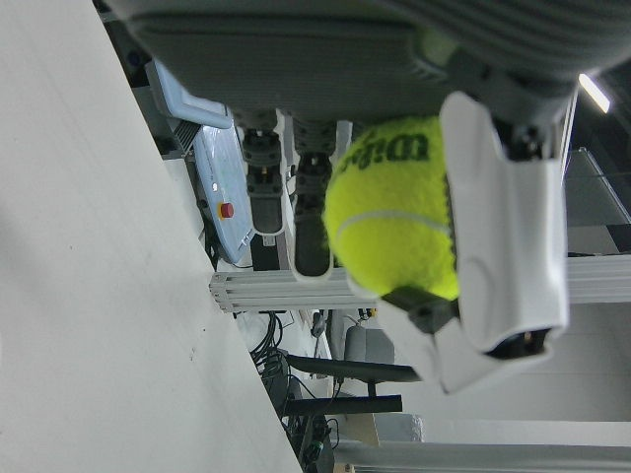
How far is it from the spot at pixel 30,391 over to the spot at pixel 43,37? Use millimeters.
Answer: approximately 314 mm
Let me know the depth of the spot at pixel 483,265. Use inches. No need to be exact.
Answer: approximately 3 in
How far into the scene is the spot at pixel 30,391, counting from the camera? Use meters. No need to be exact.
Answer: approximately 0.38 m
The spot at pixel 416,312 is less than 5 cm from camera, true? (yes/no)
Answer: no
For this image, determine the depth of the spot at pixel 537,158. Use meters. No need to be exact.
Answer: approximately 0.08 m
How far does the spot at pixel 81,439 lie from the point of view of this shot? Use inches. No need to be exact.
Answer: approximately 17 in
